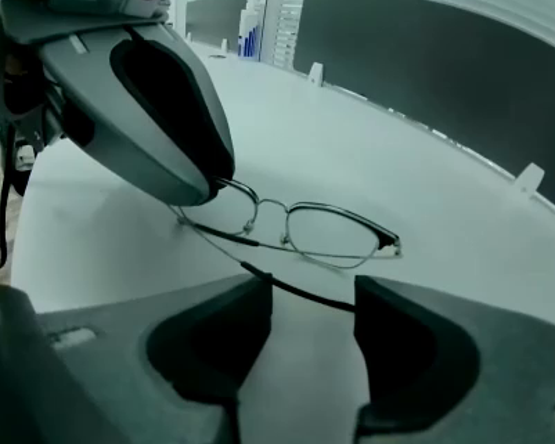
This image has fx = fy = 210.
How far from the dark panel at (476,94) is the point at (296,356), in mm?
446 millimeters

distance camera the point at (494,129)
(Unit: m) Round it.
0.22 meters

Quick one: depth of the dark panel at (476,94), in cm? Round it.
22 centimeters

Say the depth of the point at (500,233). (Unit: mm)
170 millimeters

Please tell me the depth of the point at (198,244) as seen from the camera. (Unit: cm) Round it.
16 centimeters

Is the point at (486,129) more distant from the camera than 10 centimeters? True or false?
True

